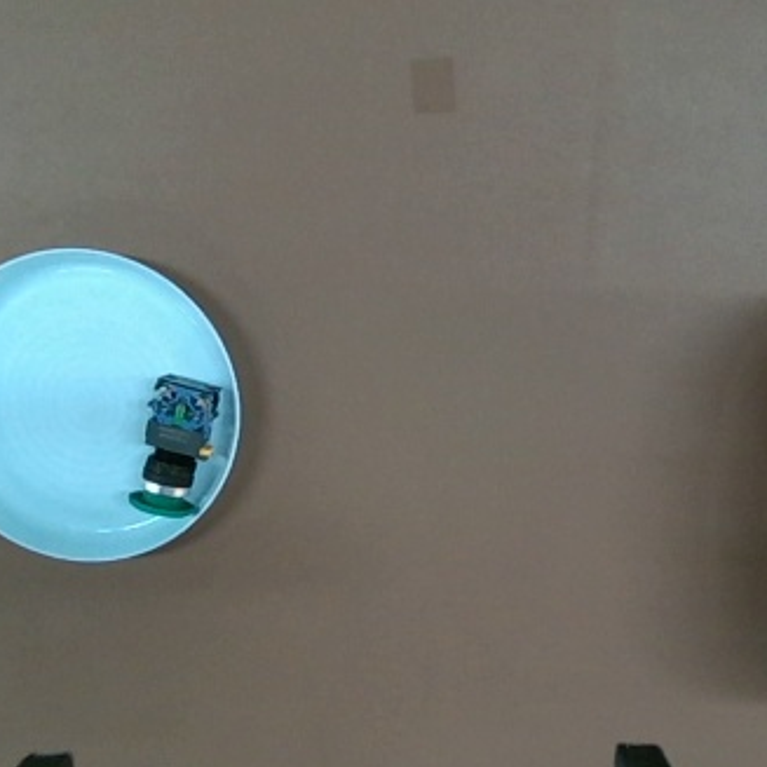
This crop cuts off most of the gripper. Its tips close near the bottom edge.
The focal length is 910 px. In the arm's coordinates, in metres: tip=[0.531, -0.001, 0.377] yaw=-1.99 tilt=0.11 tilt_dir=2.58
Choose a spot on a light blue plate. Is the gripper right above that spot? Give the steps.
Light blue plate: pixel (50, 353)
Where the gripper would land: (400, 400)
Offset right in the image ~ -0.206 m
Offset up in the image ~ 0.033 m
Image right, in the arm's axes = (cos(yaw), sin(yaw)) = (cos(-1.99), sin(-1.99)) = (-0.407, -0.913)
Image up, in the arm's axes = (-sin(yaw), cos(yaw)) = (0.913, -0.407)
Move = offset right * image right + offset up * image up = -0.206 * (-0.407, -0.913) + 0.033 * (0.913, -0.407) = (0.114, 0.175) m
Target = tip + move = (0.531, -0.001) + (0.114, 0.175) = (0.645, 0.174) m
Length of the move = sqrt(0.114**2 + 0.175**2) = 0.209 m
Lined up (within 0.02 m)? 0.209 >= 0.02, so no
